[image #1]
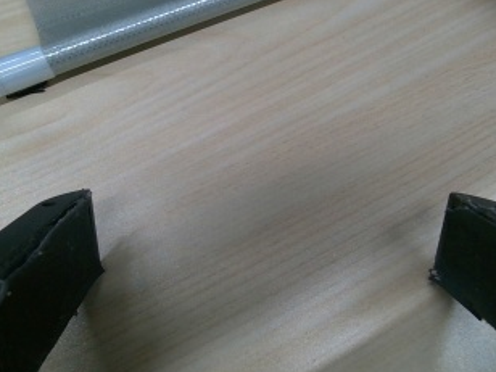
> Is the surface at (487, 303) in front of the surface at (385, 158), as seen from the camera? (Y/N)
Y
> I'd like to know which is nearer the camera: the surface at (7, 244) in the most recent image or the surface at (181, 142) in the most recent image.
the surface at (7, 244) in the most recent image
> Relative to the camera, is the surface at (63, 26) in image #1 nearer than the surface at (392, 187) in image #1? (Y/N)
N
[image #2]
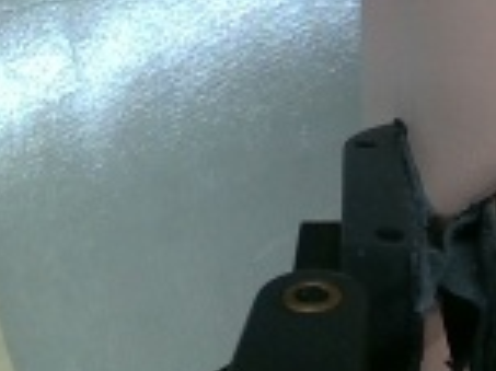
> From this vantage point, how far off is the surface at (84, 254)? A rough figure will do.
approximately 28 centimeters
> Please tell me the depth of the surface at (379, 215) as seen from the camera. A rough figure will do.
approximately 9 centimeters
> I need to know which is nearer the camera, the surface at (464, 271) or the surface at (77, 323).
the surface at (464, 271)
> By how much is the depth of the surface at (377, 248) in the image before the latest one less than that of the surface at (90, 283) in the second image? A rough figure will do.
17 centimeters
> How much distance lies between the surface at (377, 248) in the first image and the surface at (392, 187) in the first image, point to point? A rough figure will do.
approximately 2 centimeters
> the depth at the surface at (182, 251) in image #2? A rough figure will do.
approximately 27 centimeters
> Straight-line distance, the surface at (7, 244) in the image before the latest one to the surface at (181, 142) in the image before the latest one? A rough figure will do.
approximately 6 centimeters
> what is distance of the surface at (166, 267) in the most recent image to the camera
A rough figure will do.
approximately 27 centimeters
